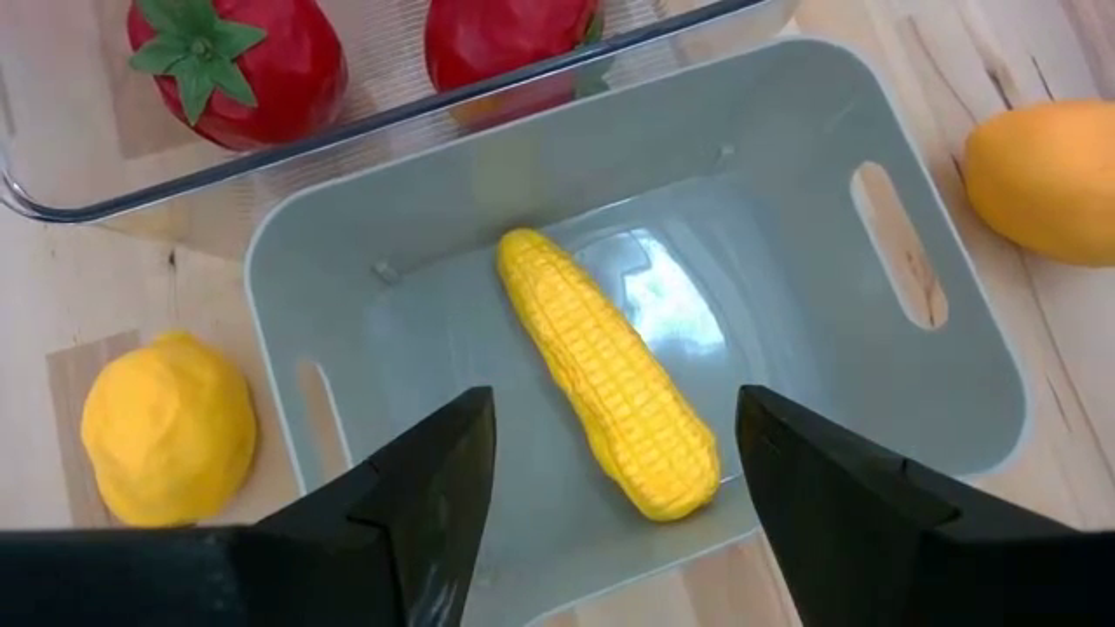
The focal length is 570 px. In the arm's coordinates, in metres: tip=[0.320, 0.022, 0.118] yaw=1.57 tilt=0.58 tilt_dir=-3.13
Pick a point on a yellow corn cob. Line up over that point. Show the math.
Yellow corn cob: pixel (601, 375)
Going straight down, the gripper lands at: (595, 429)
Error right in the picture ≈ 0.002 m
Error up in the picture ≈ 0.018 m
Picture right, in the arm's axes = (cos(yaw), sin(yaw)) = (cos(1.57), sin(1.57)) = (0.001, 1.000)
Picture up, in the arm's axes = (-sin(yaw), cos(yaw)) = (-1.000, 0.001)
Move = error right × picture right + error up × picture up = 0.002 × (0.001, 1.000) + 0.018 × (-1.000, 0.001) = (-0.018, 0.002) m
New position = tip + move = (0.320, 0.022) + (-0.018, 0.002) = (0.302, 0.024) m
Distance to move = √((-0.018)² + 0.002²) = 0.018 m
Lined up already (within 0.02 m)? 0.018 < 0.02, so yes
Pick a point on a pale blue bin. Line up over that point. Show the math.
Pale blue bin: pixel (767, 227)
Going straight down, the gripper lands at: (595, 429)
Error right in the picture ≈ 0.075 m
Error up in the picture ≈ 0.084 m
Picture right, in the arm's axes = (cos(yaw), sin(yaw)) = (cos(1.57), sin(1.57)) = (0.001, 1.000)
Picture up, in the arm's axes = (-sin(yaw), cos(yaw)) = (-1.000, 0.001)
Move = error right × picture right + error up × picture up = 0.075 × (0.001, 1.000) + 0.084 × (-1.000, 0.001) = (-0.084, 0.075) m
New position = tip + move = (0.320, 0.022) + (-0.084, 0.075) = (0.236, 0.097) m
Distance to move = √((-0.084)² + 0.075²) = 0.113 m
Lined up already (within 0.02 m)? 0.113 ≥ 0.02, so no
